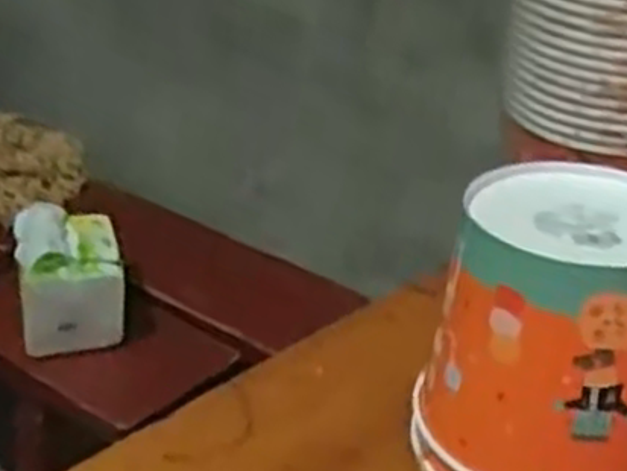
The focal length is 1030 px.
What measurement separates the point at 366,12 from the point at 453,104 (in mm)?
163

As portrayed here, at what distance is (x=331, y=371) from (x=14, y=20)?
1.33 meters

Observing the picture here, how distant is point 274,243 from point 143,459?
741mm

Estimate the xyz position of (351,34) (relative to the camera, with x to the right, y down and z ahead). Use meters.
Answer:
(0.049, -0.260, 1.319)

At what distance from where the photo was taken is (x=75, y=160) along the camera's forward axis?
54.35 inches

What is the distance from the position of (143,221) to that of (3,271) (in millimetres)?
209

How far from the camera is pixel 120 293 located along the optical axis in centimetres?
102.0

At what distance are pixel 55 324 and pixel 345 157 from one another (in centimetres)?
46.7

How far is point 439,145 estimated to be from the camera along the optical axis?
133.7 cm

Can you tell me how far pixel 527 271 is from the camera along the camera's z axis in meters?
0.50

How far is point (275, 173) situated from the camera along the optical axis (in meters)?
1.34

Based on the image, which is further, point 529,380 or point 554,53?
point 554,53

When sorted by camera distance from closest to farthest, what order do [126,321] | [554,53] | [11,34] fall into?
1. [554,53]
2. [126,321]
3. [11,34]

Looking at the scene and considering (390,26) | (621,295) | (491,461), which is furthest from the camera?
(390,26)

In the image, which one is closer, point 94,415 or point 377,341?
point 377,341

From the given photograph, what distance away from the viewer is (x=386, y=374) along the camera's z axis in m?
0.67

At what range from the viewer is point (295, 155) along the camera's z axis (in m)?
1.34

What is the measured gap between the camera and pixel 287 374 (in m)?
0.68

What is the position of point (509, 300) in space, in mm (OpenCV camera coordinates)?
(98, 32, 510)

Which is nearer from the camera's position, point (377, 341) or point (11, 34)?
point (377, 341)

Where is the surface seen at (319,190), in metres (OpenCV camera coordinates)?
(0.008, -0.058, 1.331)

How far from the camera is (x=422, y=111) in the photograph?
1330 mm

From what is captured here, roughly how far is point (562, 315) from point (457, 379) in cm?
7.7
